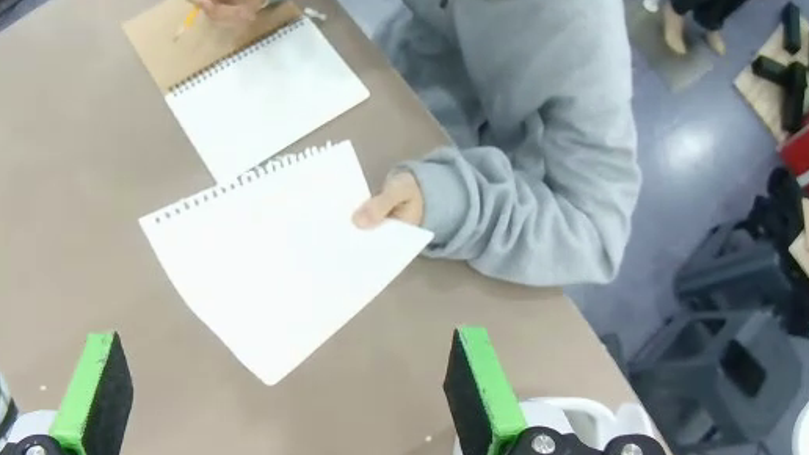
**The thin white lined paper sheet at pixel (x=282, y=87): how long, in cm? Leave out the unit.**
20.7

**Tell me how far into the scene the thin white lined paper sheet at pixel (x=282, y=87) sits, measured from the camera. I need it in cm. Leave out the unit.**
67.5

